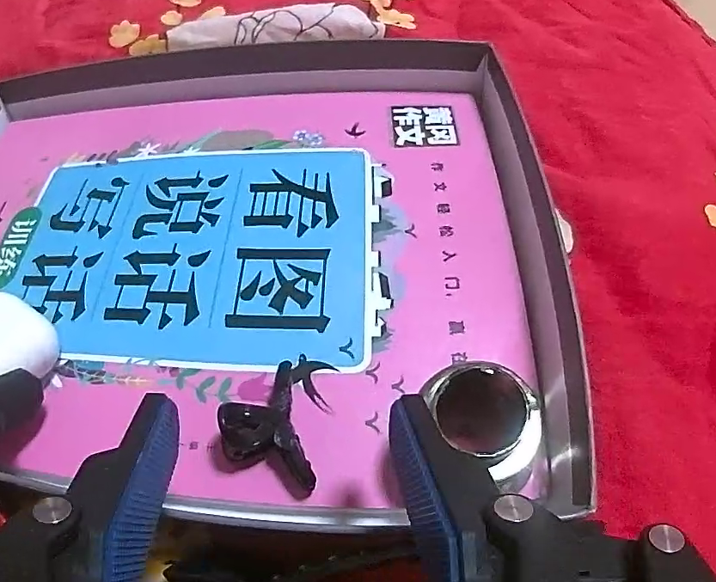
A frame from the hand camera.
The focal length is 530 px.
Question: What's the depth to the point at (498, 119)?
Answer: 240 mm.

Question: What distance separates the point at (206, 337) from the point at (188, 109)?
Answer: 147 mm.

Question: What's the depth of the point at (333, 216) in this frame?
Answer: 221 mm.

